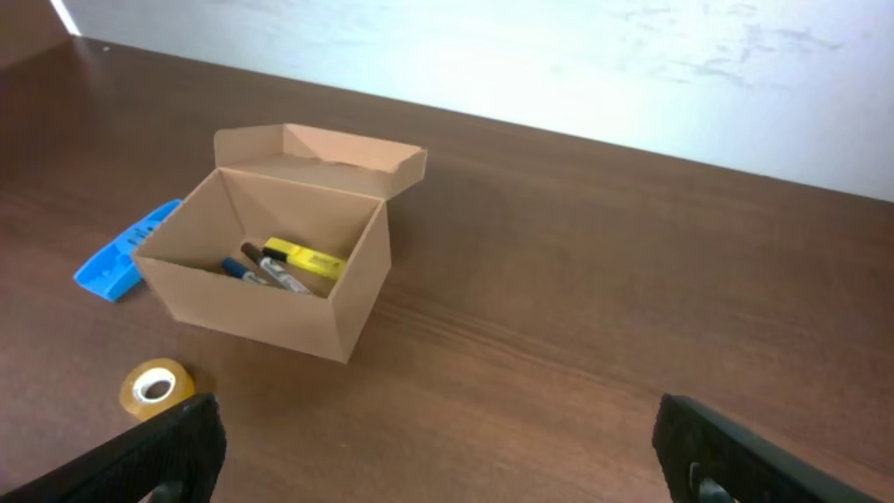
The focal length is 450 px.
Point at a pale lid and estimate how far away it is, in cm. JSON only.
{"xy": [312, 155], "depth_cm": 59.4}
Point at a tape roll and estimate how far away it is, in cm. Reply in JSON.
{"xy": [157, 386], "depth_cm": 41.6}
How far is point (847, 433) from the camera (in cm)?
40.3
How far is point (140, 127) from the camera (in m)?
0.71
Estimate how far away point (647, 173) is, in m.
0.66
